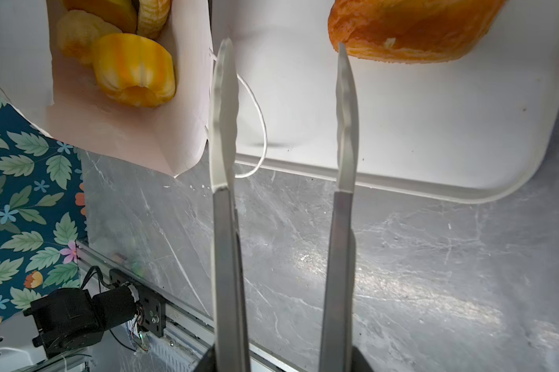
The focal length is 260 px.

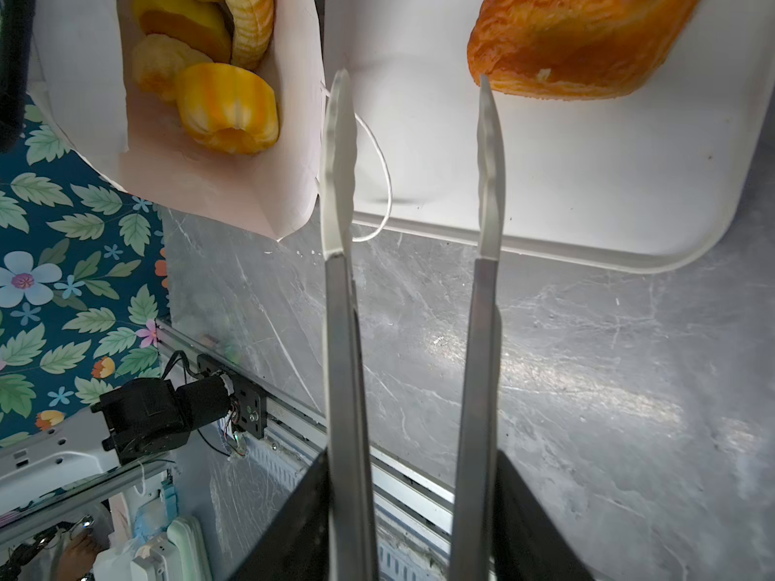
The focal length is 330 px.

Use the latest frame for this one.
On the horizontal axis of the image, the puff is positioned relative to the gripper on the right.
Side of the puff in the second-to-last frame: right.
